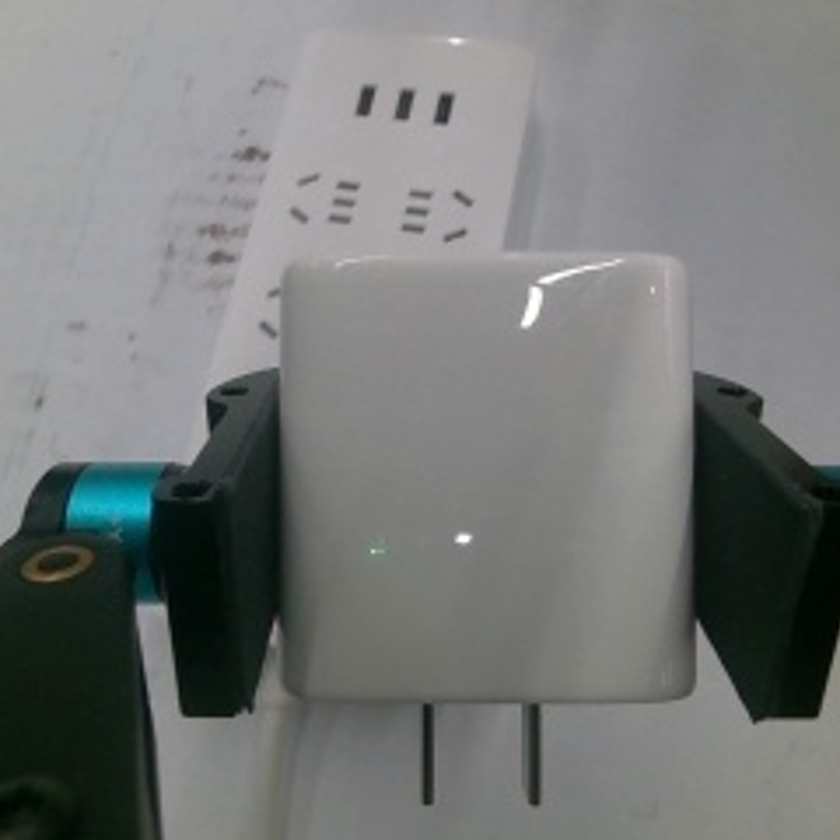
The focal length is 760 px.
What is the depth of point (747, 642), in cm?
8.0
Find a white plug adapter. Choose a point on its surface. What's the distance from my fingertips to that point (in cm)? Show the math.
Where the fingertips would meet: at (471, 470), depth ≈ 11.4 cm
White plug adapter: at (491, 400), depth ≈ 8.6 cm
Forward = object depth − fingertip depth = 8.6 − 11.4 = -2.8 cm
Right of the fingertips ≈ 0.0 cm
Down from the fingertips ≈ -1.0 cm
Total distance = √(forward² + right² + down²) = √((-2.8)² + 0.0² + (-1.0)²) = 3.0 cm
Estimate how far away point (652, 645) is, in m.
0.087
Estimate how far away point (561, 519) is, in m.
0.086
